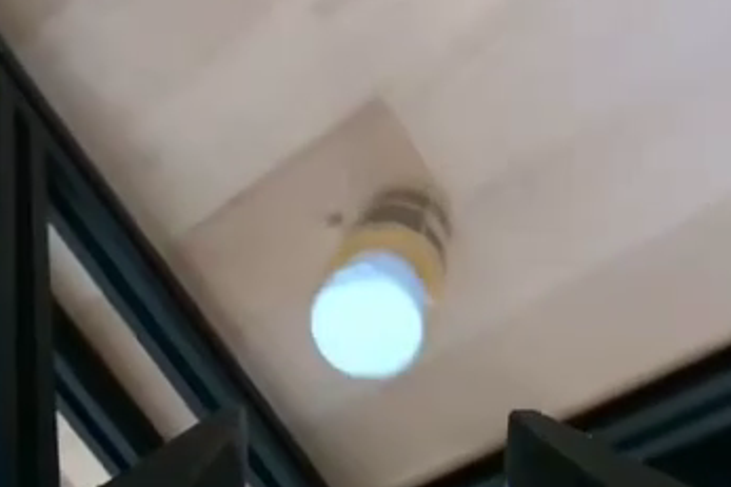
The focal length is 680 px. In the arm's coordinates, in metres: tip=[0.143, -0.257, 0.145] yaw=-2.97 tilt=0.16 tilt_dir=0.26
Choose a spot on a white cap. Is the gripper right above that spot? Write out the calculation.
White cap: at (369, 308)
Where the gripper would land: (394, 314)
Offset right in the picture: about -0.006 m
Offset up in the picture: about 0.000 m
Picture right, in the arm's axes = (cos(yaw), sin(yaw)) = (cos(-2.97), sin(-2.97)) = (-0.985, -0.171)
Picture up, in the arm's axes = (-sin(yaw), cos(yaw)) = (0.171, -0.985)
Move = offset right * picture right + offset up * picture up = -0.006 * (-0.985, -0.171) + 0.000 * (0.171, -0.985) = (0.006, 0.001) m
Goal = tip + move = (0.143, -0.257) + (0.006, 0.001) = (0.149, -0.256) m
Distance to move = sqrt(0.006^2 + 0.001^2) = 0.006 m
Lined up (within 0.02 m)? 0.006 < 0.02, so yes
